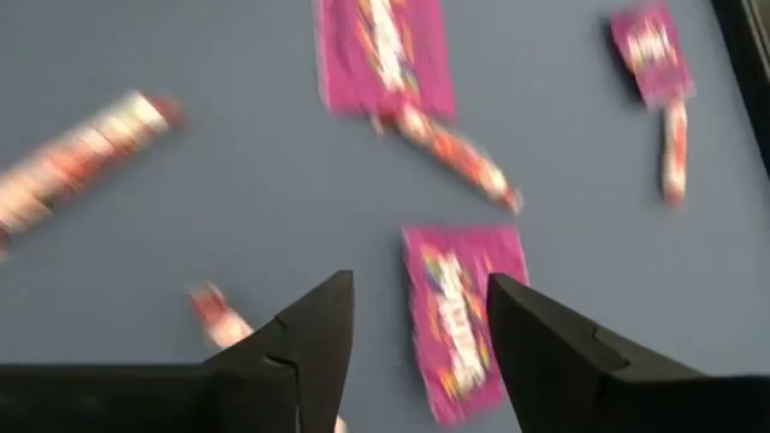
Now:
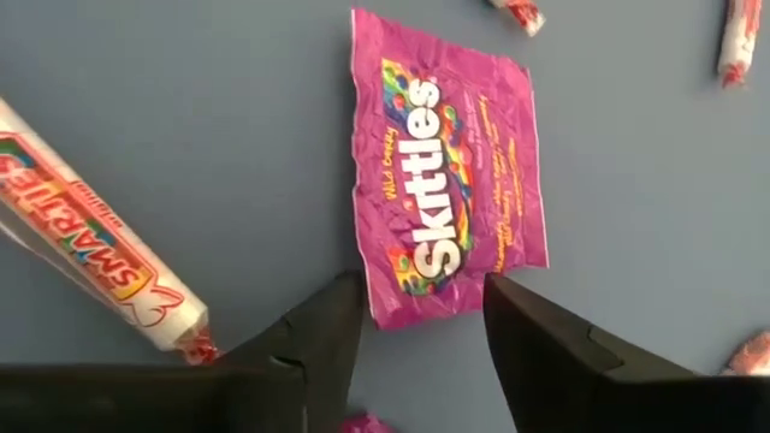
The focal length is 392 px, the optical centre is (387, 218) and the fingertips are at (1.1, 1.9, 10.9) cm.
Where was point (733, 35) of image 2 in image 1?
[669, 161]
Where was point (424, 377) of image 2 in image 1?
out of view
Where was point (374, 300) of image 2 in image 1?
[434, 405]
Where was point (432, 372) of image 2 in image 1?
out of view
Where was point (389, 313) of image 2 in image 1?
[444, 413]
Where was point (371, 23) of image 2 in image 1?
[417, 237]
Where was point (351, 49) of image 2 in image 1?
[407, 256]
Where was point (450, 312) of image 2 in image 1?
[482, 407]
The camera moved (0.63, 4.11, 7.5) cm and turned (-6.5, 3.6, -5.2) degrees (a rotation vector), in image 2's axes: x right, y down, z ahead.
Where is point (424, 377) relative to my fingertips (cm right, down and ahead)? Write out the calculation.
Match in image 1: out of view, so can't triangulate
Estimated depth ≈ 11.6 cm
Right of the camera = (x - centre x) * depth / focal length = (424 - 387) * 11.6 / 392 = 1.1 cm
Down from the camera = (y - centre y) * depth / focal length = (377 - 218) * 11.6 / 392 = 4.7 cm
Offset = (right, down, depth) - fingertips = (1.1, 4.7, 11.6) - (1.1, 1.9, 10.9) = (0.0, 2.8, 0.7) cm
Between the fingers? no
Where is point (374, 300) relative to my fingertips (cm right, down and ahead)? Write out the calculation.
Match in image 1: (434, 405)
Lens distortion: small
Without the rotation = (434, 405) rotated by (6.5, -3.6, 5.2) degrees = (393, 355)
Shift in y = 355 - 300 = 55 px
Pixels from centre = 355 - 218 = 137 px
Depth = (focal length * move down - pixels from centre * move ahead) / shift = (392 * 4.11 - 137 * 7.5) / 55 = (1611.12 - 1027.5) / 55 = 583.62 / 55 = 10.6 cm
Right of the camera = (x - centre x) * depth / focal length = (374 - 387) * 10.6 / 392 = -0.4 cm
Down from the camera = (y - centre y) * depth / focal length = (300 - 218) * 10.6 / 392 = 2.2 cm
Offset = (right, down, depth) - fingertips = (-0.4, 2.2, 10.6) - (1.1, 1.9, 10.9) = (-1.5, 0.3, -0.3) cm
Between the fingers? yes
